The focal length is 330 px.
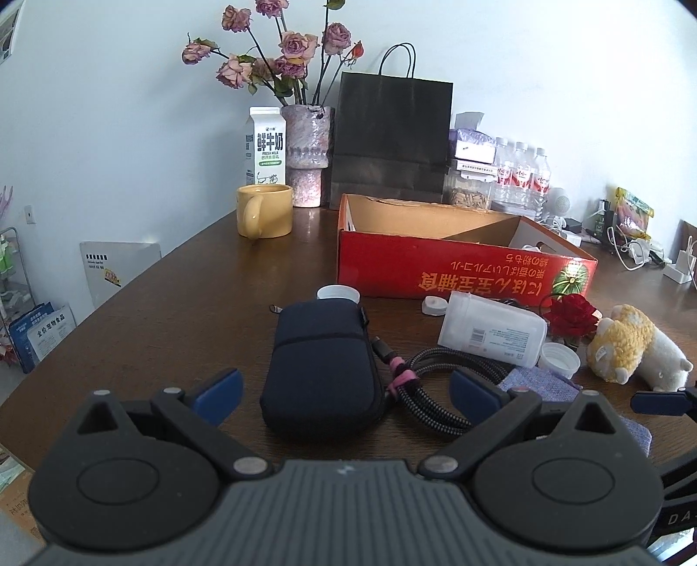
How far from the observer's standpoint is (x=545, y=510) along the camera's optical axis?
3.9cm

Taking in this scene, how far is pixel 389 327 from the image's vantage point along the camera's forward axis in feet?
0.971

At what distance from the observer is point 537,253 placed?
314mm

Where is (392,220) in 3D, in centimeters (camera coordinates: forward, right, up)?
(52.9, 7.7, 11.7)

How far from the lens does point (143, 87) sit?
2.273 feet

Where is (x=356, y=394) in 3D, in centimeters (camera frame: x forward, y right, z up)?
(17.8, 0.6, -5.8)

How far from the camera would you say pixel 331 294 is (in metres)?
0.318

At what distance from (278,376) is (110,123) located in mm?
1079

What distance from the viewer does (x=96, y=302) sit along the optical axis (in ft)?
3.406

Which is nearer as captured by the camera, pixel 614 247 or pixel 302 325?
pixel 302 325

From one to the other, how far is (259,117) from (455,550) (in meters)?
0.718

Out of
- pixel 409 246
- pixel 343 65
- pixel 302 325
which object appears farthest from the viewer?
pixel 343 65

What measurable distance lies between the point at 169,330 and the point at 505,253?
34.3 centimetres

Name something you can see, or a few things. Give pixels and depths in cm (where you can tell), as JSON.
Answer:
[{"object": "braided cable", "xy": [428, 379]}, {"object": "yellow mug", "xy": [263, 211], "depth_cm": 48.6}, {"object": "brown table", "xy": [174, 314], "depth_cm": 29.2}, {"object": "milk carton", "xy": [265, 146], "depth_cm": 62.0}, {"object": "black paper bag", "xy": [391, 135], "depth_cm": 65.3}, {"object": "dark blue pouch", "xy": [322, 362], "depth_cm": 20.1}]

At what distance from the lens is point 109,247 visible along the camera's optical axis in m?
0.928

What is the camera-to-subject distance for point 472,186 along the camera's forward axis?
67.5cm

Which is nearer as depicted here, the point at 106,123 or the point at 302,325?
the point at 302,325

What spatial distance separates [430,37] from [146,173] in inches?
35.06
